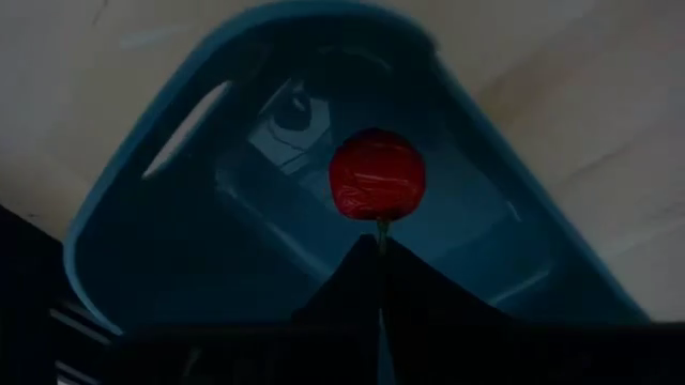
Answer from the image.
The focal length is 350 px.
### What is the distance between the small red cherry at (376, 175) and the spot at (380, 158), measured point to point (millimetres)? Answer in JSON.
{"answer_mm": 5}

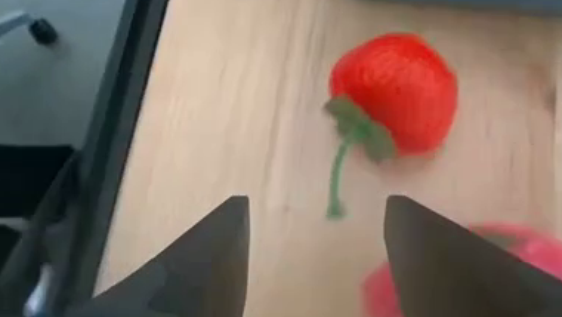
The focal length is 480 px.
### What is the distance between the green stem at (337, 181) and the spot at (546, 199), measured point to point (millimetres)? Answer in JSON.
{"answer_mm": 66}

